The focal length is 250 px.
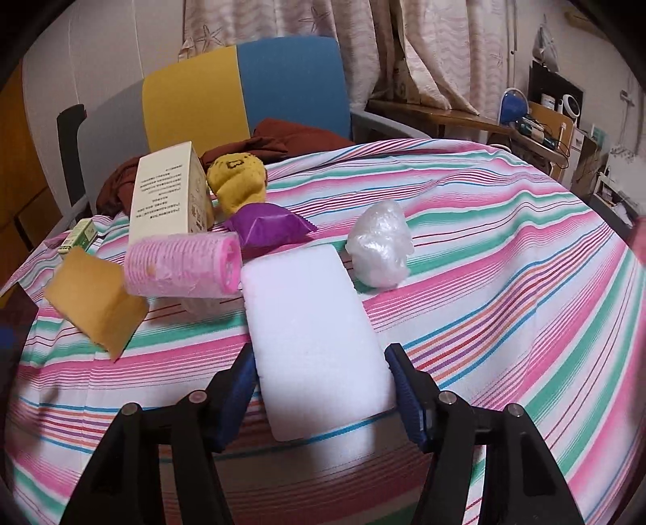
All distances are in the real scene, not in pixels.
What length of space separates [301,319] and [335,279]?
0.030 meters

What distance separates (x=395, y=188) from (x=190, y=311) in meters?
0.235

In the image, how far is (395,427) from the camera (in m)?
0.095

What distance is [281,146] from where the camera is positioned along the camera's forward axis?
0.332 meters

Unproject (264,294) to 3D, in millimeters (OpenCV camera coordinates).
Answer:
(-30, 6, 126)

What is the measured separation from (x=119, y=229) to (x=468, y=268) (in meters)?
0.398

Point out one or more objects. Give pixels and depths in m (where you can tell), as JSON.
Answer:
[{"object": "pink hair roller", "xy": [184, 266], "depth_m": 0.106}, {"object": "white foam slab", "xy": [311, 335], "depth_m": 0.111}, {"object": "tall cream carton", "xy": [169, 194], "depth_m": 0.144}, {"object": "yellow plush toy", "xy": [238, 181], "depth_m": 0.191}, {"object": "small green-and-cream box", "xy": [76, 236]}, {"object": "crumpled clear plastic wad", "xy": [382, 248]}]

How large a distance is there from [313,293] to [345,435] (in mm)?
71

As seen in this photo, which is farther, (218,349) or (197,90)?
(197,90)

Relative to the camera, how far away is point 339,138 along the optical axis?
1.722ft

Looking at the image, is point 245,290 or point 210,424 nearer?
point 210,424

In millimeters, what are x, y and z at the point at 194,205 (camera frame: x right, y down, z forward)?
(-93, -56, 158)

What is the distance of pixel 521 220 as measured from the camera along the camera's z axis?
19.1cm

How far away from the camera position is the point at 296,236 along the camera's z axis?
19.1 centimetres

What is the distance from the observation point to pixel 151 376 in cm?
11.7

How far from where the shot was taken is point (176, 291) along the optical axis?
110 millimetres

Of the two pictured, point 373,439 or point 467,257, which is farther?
point 467,257

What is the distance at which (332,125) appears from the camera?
771 millimetres
